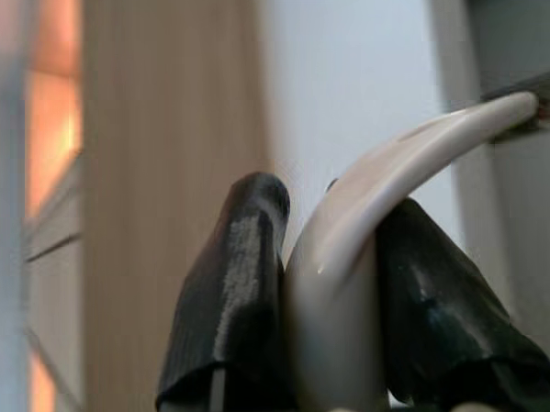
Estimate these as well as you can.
- Estimate the distance between the camera and the spot at (x=397, y=246).
- The depth is 6.2 centimeters.
- Estimate the distance between the camera and the spot at (x=121, y=278).
- The depth is 75.5 centimeters.
- Estimate the distance between the camera and the spot at (x=324, y=301).
- The depth is 6.1 centimeters.
- Estimate the distance between the camera and the spot at (x=324, y=280).
- The depth is 6.1 centimeters.
